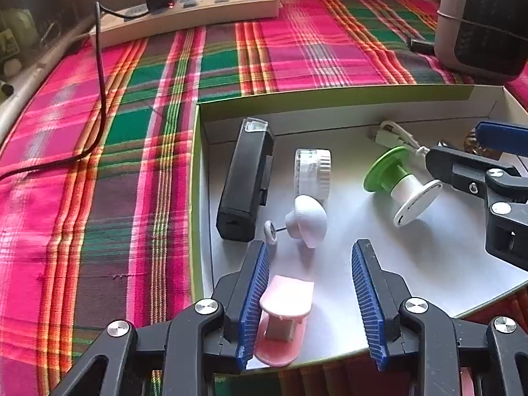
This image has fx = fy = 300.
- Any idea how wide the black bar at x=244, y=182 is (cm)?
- I'd estimate 2.2 cm.
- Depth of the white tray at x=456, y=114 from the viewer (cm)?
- Close to 22.2 cm.
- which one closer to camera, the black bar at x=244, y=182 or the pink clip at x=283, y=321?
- The pink clip is the nearer one.
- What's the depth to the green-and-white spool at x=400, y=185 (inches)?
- Close to 6.0 in.
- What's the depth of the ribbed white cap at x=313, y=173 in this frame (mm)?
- 153 mm.
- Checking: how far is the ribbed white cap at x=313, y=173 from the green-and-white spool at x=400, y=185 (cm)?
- approx 4.6 cm
